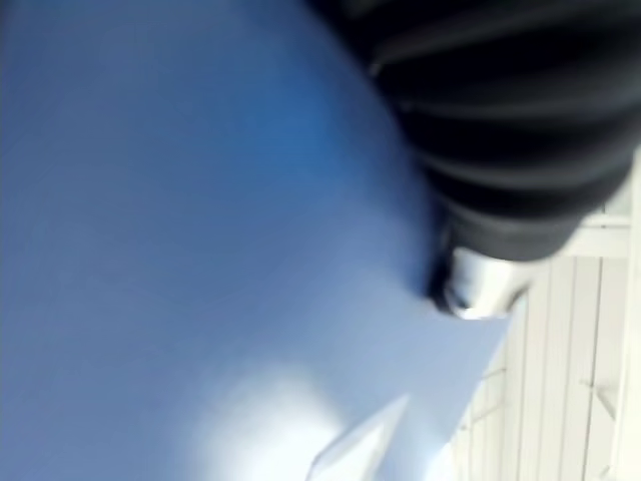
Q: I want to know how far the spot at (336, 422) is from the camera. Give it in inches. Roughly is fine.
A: 5 in
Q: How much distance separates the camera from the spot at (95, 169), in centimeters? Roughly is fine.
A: 9 cm
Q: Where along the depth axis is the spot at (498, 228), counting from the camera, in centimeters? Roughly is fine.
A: 8 cm
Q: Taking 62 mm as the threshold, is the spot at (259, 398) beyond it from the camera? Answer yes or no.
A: yes
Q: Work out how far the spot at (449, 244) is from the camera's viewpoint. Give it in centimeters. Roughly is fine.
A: 9 cm
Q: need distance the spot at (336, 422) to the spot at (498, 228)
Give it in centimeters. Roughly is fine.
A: 10 cm
